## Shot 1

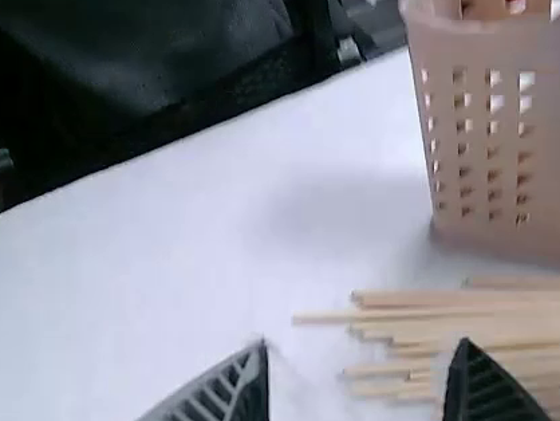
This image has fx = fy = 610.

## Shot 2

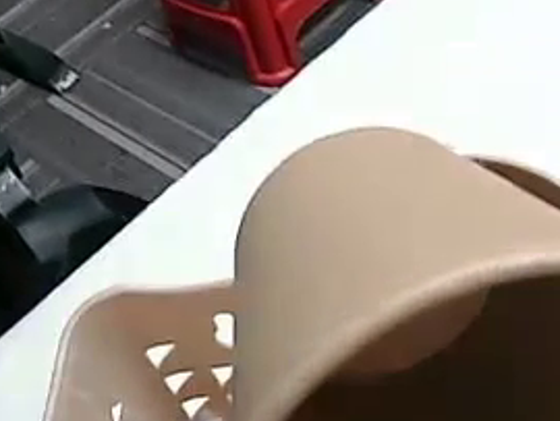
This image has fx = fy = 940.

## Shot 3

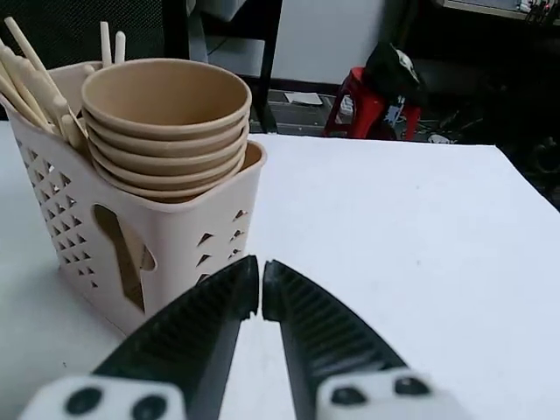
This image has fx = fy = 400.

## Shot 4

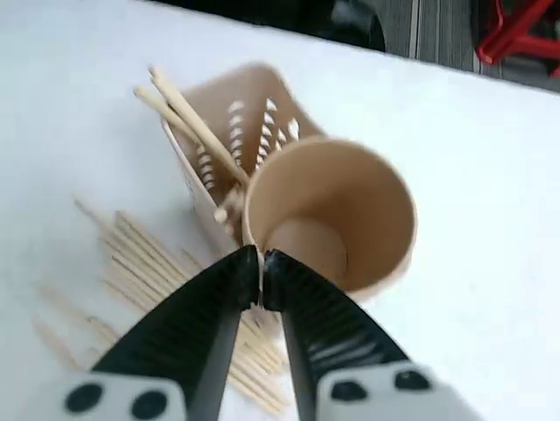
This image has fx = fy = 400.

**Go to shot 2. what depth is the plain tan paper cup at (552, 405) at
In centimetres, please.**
16

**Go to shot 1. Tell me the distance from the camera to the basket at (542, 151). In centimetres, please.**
28

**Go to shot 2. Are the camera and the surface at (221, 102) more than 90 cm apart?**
Yes.

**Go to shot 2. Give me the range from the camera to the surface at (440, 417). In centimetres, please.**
18

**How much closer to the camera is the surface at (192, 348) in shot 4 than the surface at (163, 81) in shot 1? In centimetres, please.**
61

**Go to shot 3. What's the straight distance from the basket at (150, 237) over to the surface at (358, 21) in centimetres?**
158

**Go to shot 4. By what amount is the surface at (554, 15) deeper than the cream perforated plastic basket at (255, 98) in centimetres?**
106

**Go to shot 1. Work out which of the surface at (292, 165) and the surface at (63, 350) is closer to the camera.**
surface at (63, 350)

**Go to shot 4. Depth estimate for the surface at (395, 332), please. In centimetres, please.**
34

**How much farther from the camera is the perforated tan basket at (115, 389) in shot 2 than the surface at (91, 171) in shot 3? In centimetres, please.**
7

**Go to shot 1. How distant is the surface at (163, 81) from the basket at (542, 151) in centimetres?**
50

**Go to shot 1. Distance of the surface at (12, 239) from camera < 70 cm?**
Yes.

